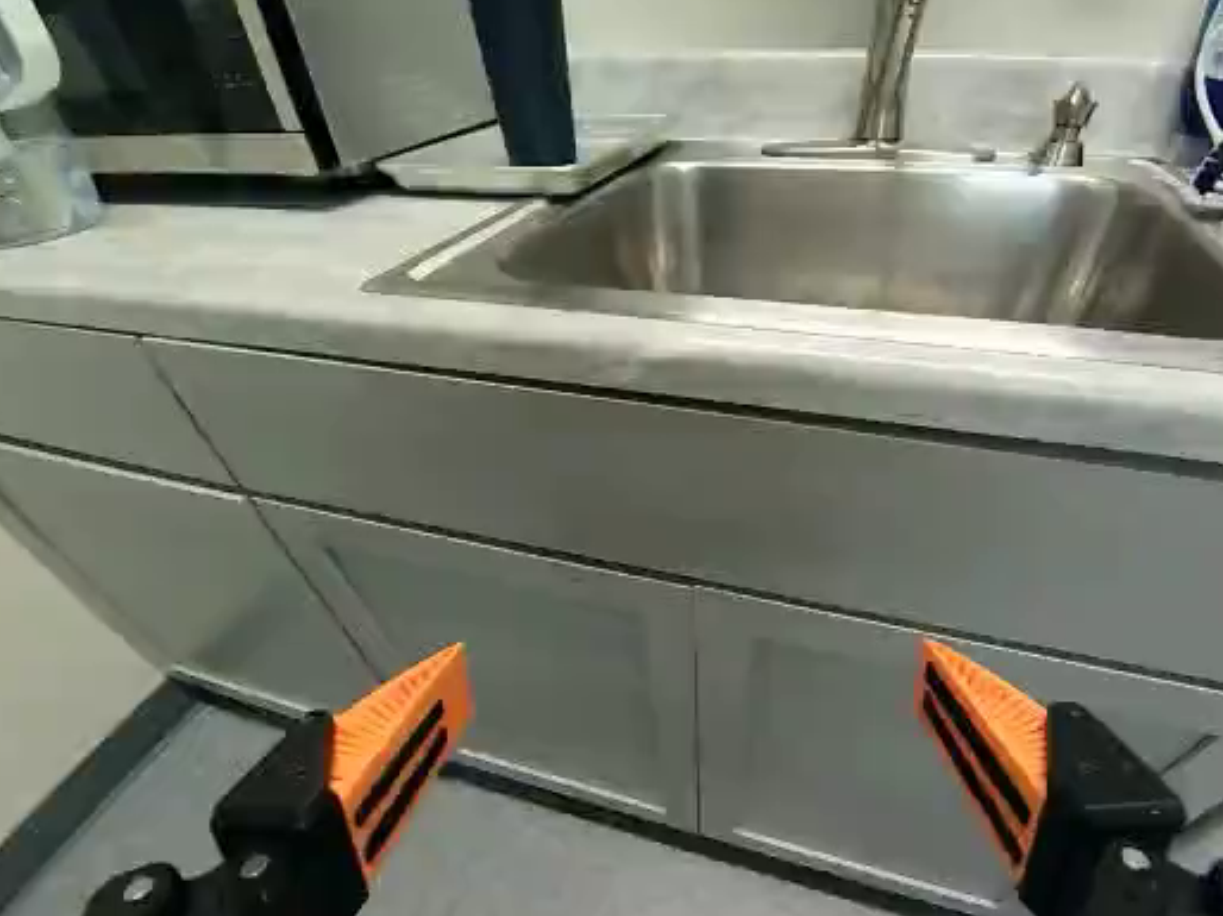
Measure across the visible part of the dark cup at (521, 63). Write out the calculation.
True size ~ 7.3 cm
Opposite edges: (486, 67), (564, 60)
Apparent size = sqrt((564 - 486)**2 + (67 - 60)**2) = 78 px
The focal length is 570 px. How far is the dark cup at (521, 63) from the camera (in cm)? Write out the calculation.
Depth = focal length * true size / apparent size = 570 * 7.3 / 78 = 53.3 cm
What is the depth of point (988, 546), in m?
0.352
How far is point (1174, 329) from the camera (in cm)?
43.2
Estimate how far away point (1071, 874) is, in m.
0.109
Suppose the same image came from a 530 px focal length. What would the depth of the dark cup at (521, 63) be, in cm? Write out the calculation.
Depth = focal length * true size / apparent size = 530 * 7.3 / 78 = 49.6 cm
